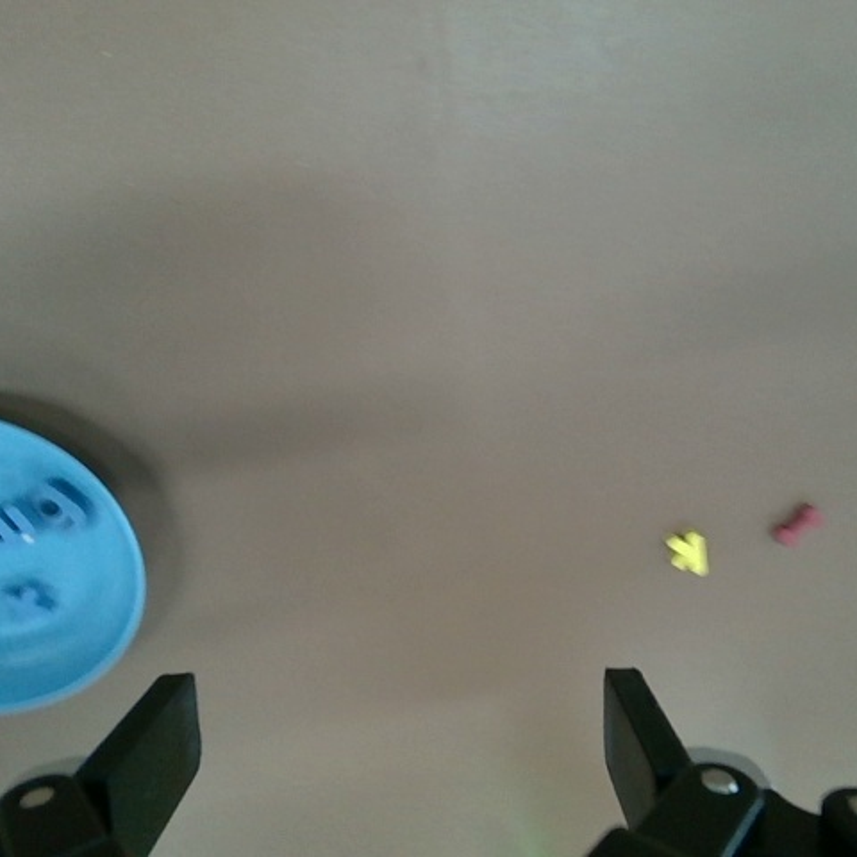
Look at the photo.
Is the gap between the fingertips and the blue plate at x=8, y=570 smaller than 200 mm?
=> no
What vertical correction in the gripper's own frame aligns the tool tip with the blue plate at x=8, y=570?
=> down: 51 mm
